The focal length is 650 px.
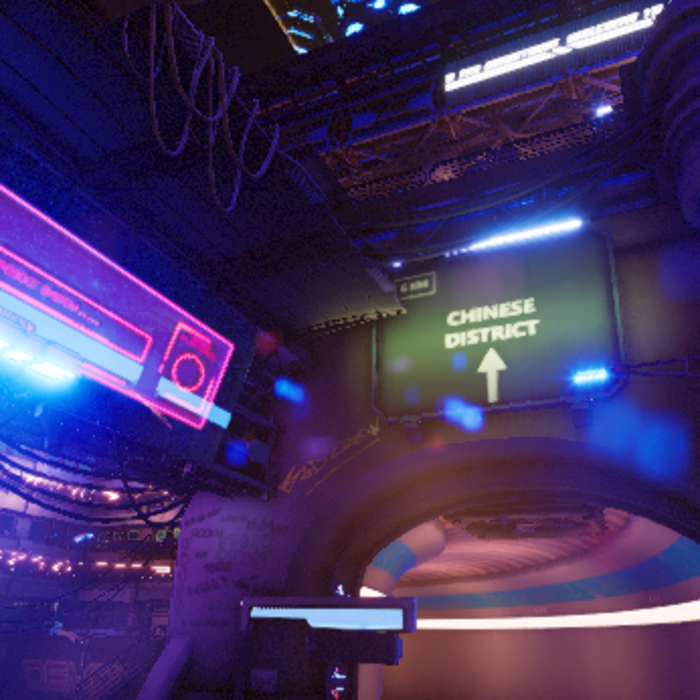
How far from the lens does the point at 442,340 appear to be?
20.7 metres

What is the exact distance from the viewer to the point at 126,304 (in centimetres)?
1559

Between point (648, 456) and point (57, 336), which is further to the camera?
point (648, 456)

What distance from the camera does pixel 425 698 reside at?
176 feet

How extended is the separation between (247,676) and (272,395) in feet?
30.3

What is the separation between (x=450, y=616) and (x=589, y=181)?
43981 mm

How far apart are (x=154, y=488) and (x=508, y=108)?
119 ft

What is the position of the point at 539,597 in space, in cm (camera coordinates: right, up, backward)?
(1343, -1765, -4433)

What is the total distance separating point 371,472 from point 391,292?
5881 mm

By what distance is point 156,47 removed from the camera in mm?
11830

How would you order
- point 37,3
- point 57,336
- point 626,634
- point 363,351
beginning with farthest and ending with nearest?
1. point 626,634
2. point 363,351
3. point 57,336
4. point 37,3

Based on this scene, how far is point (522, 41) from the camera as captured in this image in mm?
43991

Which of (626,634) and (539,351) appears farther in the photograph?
(626,634)

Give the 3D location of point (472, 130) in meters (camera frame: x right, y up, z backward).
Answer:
(8.26, 14.55, -44.59)

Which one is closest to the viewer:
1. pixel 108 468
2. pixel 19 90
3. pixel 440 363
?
pixel 19 90

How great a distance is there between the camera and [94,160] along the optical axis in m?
14.4

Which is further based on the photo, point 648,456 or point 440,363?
point 440,363

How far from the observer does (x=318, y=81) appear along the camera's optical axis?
50372 mm

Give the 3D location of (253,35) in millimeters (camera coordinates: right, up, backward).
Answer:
(-11720, 38330, -83355)

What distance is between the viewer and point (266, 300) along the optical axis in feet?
64.4

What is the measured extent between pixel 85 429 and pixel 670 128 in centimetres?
1767

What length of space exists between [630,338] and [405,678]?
47895mm

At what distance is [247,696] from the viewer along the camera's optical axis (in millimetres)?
19238
